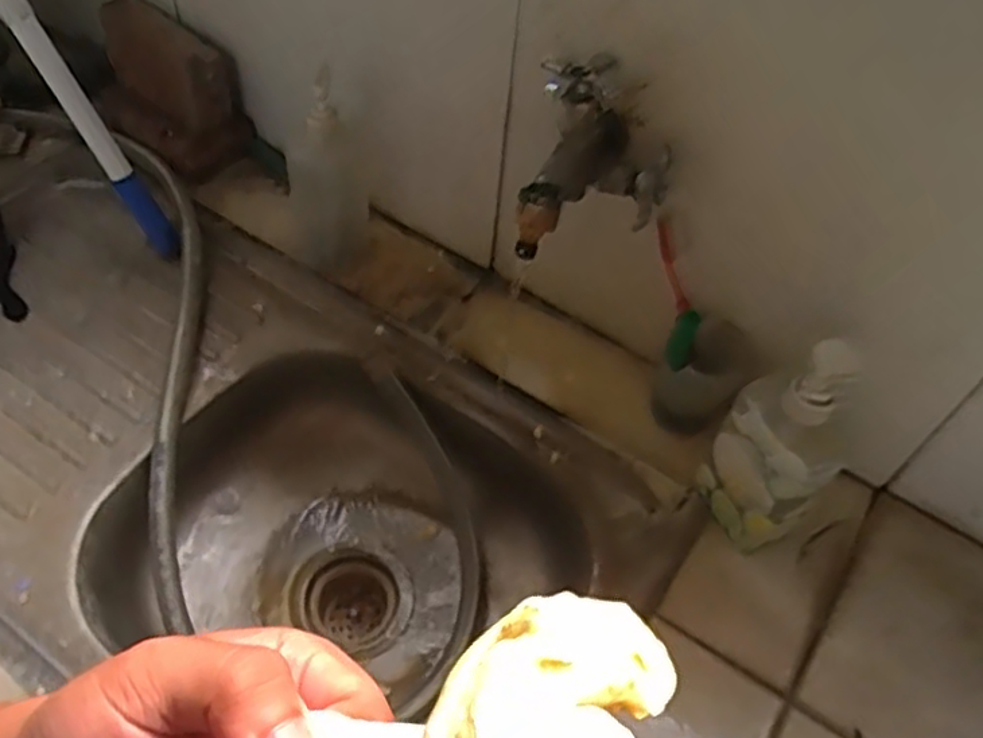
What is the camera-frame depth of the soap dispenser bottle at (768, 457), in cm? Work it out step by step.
Opposite edges: (857, 351), (716, 519)
Real span across the line of sight ≈ 15.9 cm
Apparent span = √((857 − 716)² + (519 − 351)²) = 219 px
Focal length ≈ 800 px
Depth = focal length × real span ÷ apparent span = 800 × 15.9 ÷ 219 = 58.1 cm
